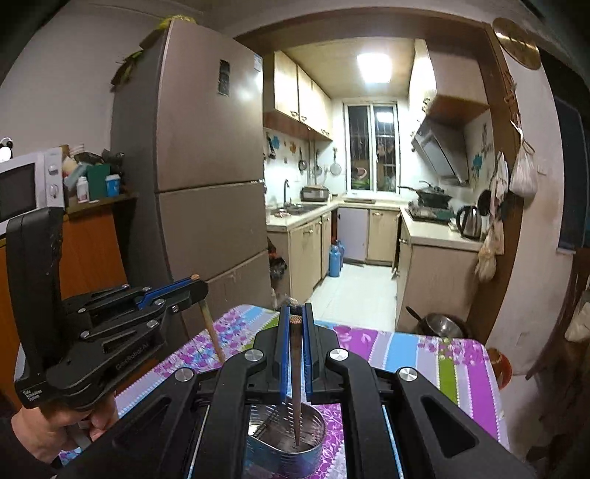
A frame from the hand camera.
**The spot at pixel (125,241) from the spot at pixel (385,140), distance? (in feet) Format: JSON**
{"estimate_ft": 10.6}

**The spot at pixel (403,191) from the spot at pixel (383,212), distance? (in feet) Format: JSON**
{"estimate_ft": 2.0}

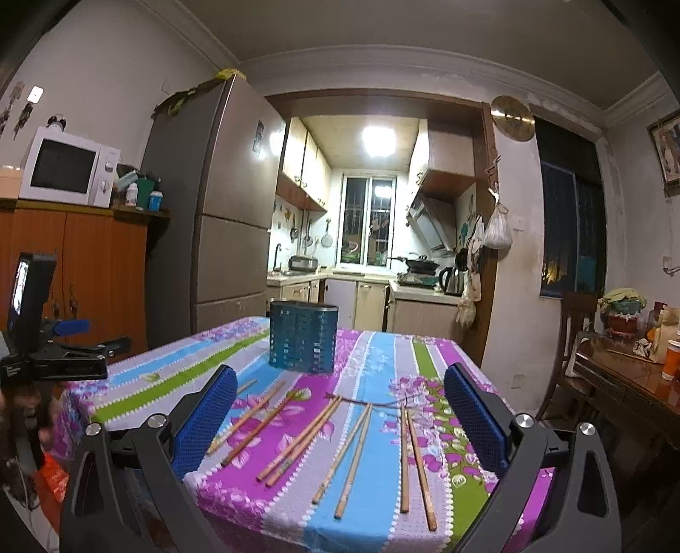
**The spot at pixel (338,104) from the spot at pixel (230,118), distance? (in feet) Format: JSON**
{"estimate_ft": 3.1}

**The spot at pixel (230,488) from the spot at pixel (273,157), distance? (in feet) Format: JSON**
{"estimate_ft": 4.8}

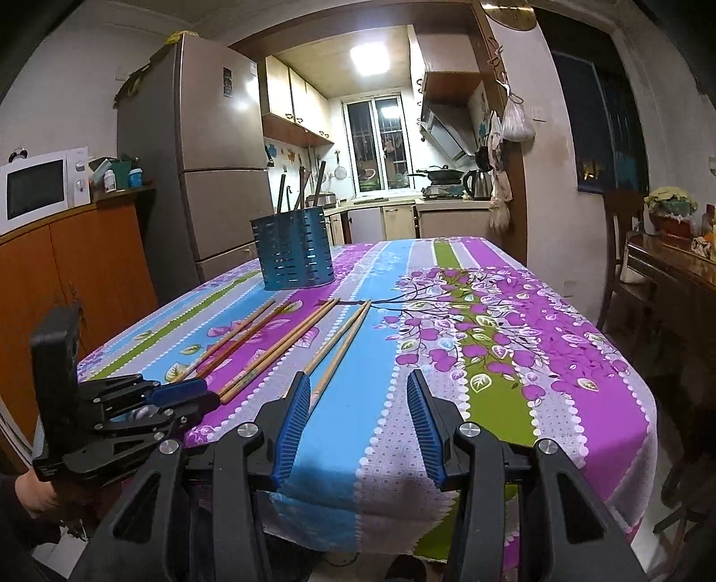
**The spot at pixel (383,262) from the spot at pixel (568,252), distance? (in feet) Format: JSON**
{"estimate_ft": 4.3}

**The spot at pixel (400,537) from the spot at pixel (177,145), distance? (in feet) Format: JSON**
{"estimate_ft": 3.9}

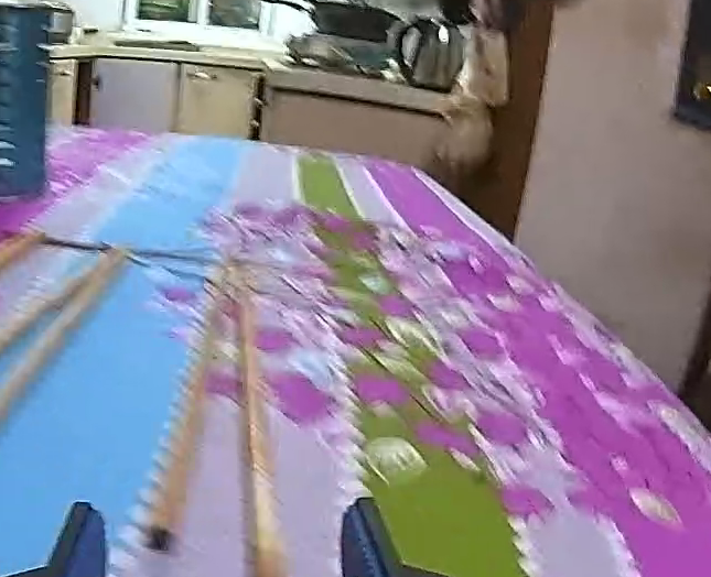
**The spot at pixel (526,315) from the spot at pixel (255,435), distance? (in feet) Format: JSON**
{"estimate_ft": 0.7}

**The spot at pixel (680,215) from the spot at pixel (547,20), distance? (in feet) Format: JSON**
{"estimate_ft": 1.9}

